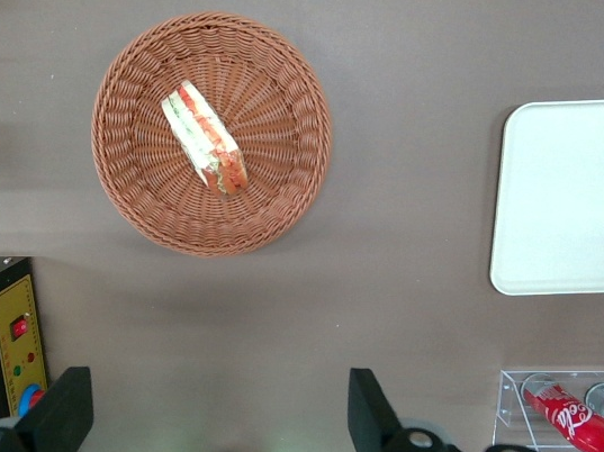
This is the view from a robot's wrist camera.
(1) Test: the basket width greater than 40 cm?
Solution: no
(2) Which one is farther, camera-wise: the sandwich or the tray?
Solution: the tray
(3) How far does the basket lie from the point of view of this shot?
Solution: 56.3 cm
